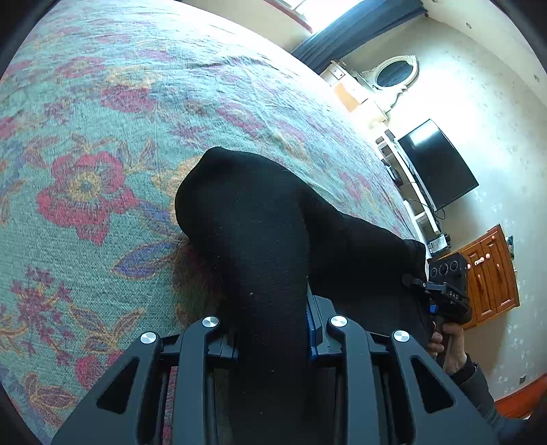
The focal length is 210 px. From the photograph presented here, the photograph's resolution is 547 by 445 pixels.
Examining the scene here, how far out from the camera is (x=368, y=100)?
174.9cm

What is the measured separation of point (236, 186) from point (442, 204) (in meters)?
1.862

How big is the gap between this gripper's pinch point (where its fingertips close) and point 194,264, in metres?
0.052

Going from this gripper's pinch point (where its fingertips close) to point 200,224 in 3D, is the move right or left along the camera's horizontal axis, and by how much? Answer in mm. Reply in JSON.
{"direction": "left", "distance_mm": 36}

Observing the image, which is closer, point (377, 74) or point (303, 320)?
point (303, 320)

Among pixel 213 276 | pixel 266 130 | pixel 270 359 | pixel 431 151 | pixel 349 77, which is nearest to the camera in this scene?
pixel 270 359

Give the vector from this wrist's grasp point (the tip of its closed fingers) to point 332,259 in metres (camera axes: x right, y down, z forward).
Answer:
(0.048, -0.009, 0.034)

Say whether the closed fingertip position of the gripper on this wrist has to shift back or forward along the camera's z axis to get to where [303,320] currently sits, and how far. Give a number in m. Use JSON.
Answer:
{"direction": "back", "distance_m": 0.050}

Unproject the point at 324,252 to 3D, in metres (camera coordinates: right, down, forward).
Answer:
(0.040, 0.018, 0.160)

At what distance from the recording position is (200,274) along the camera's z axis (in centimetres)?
12.5

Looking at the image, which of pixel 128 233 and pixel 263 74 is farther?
pixel 263 74

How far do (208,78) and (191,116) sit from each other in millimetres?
125

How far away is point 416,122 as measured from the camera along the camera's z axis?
5.463ft

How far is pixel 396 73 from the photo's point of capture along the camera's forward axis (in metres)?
1.818

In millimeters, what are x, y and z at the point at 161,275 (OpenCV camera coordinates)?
(-66, 28, 108)

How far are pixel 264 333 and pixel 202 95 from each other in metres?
0.266

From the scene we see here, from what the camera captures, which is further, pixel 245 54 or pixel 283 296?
pixel 245 54

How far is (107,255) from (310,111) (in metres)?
0.539

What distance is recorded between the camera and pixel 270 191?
0.109 metres

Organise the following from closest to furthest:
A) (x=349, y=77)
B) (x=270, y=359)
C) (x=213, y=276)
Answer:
(x=270, y=359), (x=213, y=276), (x=349, y=77)

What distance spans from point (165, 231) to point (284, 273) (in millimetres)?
83

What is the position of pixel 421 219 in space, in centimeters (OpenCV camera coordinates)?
(120.4, -7.4, 140.7)

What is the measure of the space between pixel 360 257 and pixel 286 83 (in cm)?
54.3

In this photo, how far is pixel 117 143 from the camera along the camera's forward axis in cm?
11.8

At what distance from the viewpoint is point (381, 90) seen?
1976 millimetres

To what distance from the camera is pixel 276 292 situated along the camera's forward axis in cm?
8.2

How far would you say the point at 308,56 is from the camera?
6.859 ft
